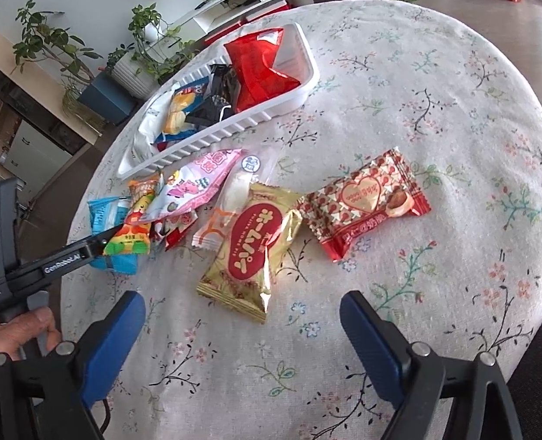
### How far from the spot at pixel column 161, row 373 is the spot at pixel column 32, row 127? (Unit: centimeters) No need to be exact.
Around 375 centimeters.

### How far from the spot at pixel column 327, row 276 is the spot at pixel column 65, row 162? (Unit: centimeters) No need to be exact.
Around 396 centimeters.

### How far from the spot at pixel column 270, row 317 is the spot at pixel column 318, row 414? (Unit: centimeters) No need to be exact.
Around 7 centimeters.

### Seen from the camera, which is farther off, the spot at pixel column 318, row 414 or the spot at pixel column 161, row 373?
The spot at pixel column 161, row 373, I'd say.

